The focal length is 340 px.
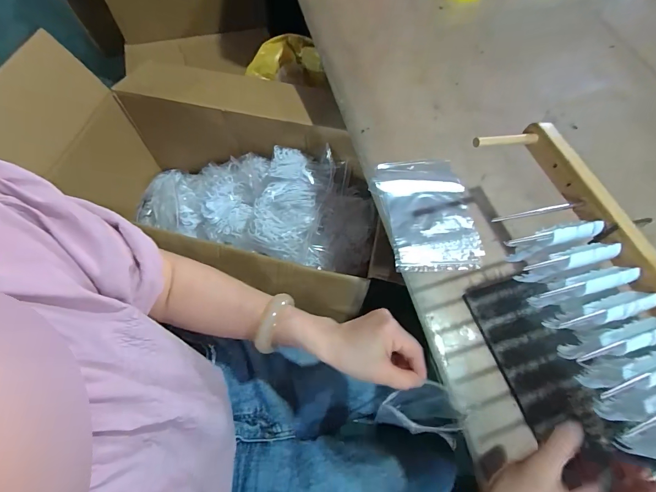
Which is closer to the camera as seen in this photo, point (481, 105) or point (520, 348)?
point (520, 348)

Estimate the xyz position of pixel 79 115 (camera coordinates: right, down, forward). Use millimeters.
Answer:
(-585, -308, 800)

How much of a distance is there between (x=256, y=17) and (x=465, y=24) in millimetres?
846

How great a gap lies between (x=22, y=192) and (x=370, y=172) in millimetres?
420

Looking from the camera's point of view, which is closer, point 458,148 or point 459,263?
point 459,263

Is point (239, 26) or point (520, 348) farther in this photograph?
point (239, 26)

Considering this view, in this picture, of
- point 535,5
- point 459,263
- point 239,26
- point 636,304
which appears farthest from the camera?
point 239,26

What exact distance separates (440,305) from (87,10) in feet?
5.911

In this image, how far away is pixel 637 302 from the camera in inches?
12.35

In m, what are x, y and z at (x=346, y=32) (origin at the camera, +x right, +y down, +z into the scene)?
(0.039, -0.439, 0.698)

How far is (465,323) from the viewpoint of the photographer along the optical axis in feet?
1.424

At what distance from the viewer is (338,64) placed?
0.650m

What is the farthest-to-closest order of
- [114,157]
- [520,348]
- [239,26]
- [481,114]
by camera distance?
1. [239,26]
2. [114,157]
3. [481,114]
4. [520,348]

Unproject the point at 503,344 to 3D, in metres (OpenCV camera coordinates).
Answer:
(0.216, 0.121, 0.418)

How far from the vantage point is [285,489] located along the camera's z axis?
16.54 inches

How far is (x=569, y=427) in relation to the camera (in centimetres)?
30.5

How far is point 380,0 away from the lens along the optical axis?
76.6 centimetres

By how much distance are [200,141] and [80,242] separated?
683 millimetres

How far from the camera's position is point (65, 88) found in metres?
0.749

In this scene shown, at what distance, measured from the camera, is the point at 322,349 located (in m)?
0.362

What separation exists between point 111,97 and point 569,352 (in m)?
0.969

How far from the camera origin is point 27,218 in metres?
0.212

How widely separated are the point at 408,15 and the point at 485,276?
0.588 meters
